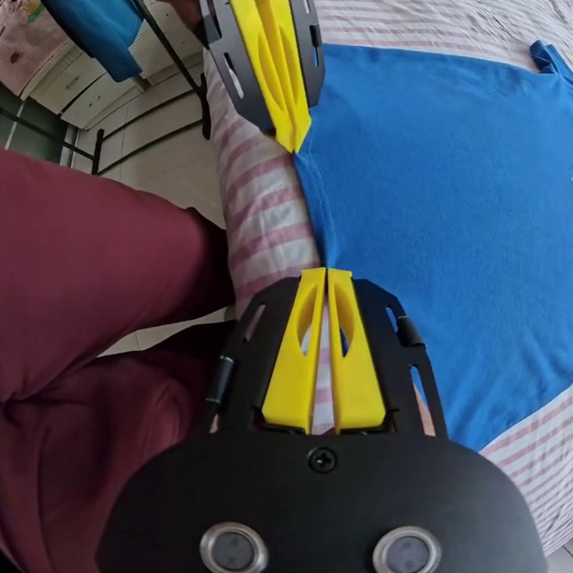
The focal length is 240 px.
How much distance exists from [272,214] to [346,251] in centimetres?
6.8

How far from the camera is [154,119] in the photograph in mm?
818

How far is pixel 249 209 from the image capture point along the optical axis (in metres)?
0.204

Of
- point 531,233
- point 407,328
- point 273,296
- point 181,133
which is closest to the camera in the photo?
point 407,328

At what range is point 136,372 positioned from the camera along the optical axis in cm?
27.4

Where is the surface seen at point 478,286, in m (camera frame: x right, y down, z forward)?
(0.161, 0.002, 0.164)

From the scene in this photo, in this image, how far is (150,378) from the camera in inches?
11.06

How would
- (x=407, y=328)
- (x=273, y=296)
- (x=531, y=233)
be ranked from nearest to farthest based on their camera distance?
1. (x=407, y=328)
2. (x=273, y=296)
3. (x=531, y=233)

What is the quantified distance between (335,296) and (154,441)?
0.939ft

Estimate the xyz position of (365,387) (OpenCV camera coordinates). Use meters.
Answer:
(0.022, 0.030, 0.065)

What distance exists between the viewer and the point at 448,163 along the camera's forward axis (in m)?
0.167

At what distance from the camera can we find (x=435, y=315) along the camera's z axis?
169mm

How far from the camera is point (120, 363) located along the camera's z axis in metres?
0.272

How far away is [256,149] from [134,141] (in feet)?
3.383

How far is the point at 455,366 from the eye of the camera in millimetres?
167

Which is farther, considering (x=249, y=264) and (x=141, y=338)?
(x=141, y=338)

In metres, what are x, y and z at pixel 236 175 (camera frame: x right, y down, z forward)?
(-0.050, -0.104, 0.215)

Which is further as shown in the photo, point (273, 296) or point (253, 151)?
point (253, 151)

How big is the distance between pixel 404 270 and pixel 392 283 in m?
0.014

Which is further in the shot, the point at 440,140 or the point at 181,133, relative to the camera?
the point at 181,133

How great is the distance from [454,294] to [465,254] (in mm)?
36

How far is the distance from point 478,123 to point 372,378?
27.3 cm

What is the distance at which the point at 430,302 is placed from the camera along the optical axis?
17.0 centimetres
